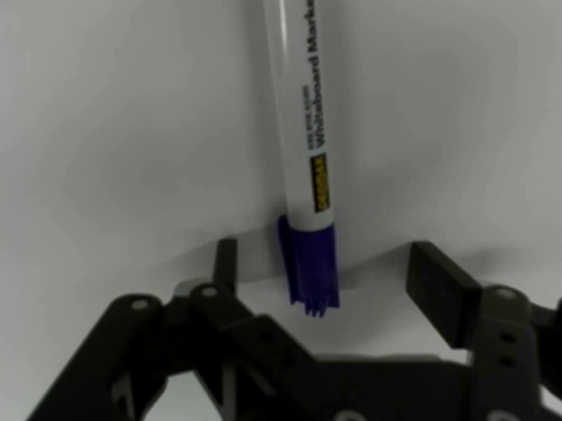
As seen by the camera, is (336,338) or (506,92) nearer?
(506,92)

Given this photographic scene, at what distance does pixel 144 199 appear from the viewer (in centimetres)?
15.1

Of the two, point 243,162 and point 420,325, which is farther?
point 420,325

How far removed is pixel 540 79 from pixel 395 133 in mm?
47

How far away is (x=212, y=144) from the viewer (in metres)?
0.144

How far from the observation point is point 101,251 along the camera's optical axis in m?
0.159

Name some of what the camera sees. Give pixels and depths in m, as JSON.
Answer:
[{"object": "cap", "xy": [317, 266], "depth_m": 0.153}]

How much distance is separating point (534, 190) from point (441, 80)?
56 mm

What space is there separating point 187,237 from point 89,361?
0.241ft

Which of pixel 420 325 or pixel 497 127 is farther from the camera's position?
pixel 420 325

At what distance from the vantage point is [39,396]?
0.191 metres

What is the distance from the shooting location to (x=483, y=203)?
16.2 centimetres

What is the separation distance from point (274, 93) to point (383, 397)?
9.4cm

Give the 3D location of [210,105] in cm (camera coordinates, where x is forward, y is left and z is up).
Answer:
(13.8, 2.3, 3.4)

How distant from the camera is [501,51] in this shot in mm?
139

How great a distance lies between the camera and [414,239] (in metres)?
0.167

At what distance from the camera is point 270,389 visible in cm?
8.1

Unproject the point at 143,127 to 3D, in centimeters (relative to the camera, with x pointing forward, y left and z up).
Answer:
(14.0, 4.6, 2.8)
